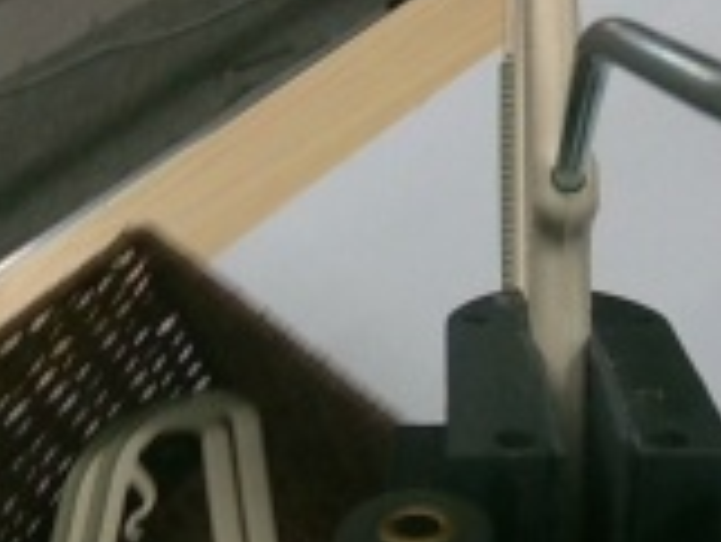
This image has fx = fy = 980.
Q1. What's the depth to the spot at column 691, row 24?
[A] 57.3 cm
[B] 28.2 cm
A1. A

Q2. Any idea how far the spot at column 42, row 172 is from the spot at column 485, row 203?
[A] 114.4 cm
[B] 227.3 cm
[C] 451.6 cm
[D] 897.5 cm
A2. A

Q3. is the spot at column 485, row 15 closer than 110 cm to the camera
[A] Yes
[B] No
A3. A

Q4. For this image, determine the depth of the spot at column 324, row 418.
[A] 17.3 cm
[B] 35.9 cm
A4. B

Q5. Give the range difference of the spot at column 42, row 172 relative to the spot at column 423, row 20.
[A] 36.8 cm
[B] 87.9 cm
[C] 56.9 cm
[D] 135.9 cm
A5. B

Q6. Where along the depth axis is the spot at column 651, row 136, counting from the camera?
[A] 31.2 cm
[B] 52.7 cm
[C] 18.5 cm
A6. B

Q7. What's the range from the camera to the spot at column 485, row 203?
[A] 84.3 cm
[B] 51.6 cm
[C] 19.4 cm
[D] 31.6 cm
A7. B

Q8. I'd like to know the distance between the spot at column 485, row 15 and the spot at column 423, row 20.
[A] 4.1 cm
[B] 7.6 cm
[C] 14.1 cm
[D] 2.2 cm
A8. A

